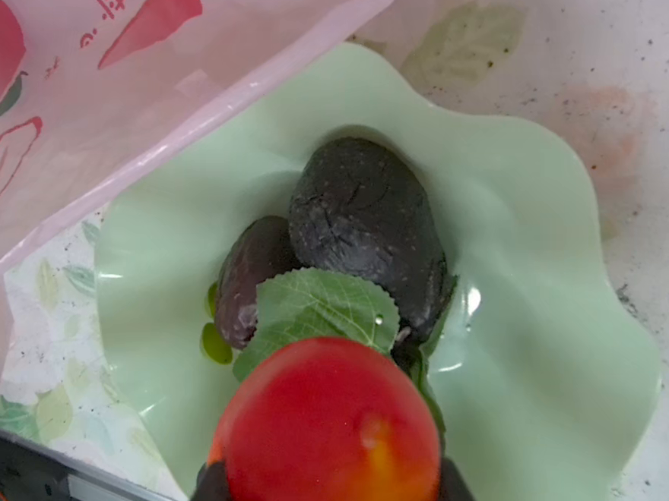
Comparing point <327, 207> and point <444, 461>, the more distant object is point <327, 207>.
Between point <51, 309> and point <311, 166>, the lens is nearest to point <311, 166>.
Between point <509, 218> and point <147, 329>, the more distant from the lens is point <147, 329>.
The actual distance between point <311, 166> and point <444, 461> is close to 12.9cm.
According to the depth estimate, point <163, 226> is 23.6cm from the camera.
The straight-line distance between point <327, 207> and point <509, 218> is 6.7cm.
